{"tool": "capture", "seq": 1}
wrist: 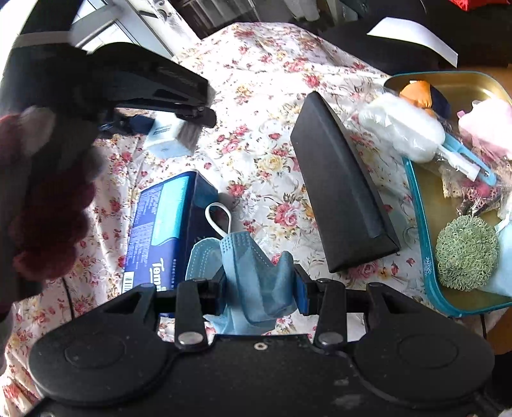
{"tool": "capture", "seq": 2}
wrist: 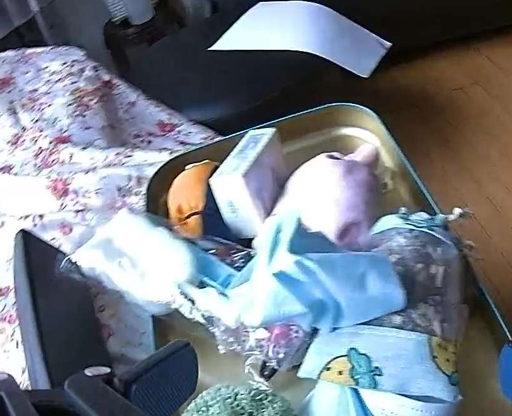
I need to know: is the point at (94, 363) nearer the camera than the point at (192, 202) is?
yep
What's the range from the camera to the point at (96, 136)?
approximately 19.2 inches
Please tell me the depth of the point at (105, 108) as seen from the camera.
approximately 21.5 inches
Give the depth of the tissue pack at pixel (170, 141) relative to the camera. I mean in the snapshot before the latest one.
approximately 6.8 inches
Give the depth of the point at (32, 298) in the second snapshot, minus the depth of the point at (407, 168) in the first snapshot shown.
2.5 inches
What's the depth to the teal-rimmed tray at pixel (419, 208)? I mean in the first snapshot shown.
approximately 6.7 inches
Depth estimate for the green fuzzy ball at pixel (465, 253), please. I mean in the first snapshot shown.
approximately 4.7 inches
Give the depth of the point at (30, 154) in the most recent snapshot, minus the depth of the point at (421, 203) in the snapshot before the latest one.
12.5 inches
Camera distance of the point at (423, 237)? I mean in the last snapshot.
approximately 9.3 inches
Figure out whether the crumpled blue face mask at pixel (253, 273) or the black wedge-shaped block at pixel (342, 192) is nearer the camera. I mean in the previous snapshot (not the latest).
the crumpled blue face mask
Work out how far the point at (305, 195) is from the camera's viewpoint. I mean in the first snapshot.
approximately 9.3 inches
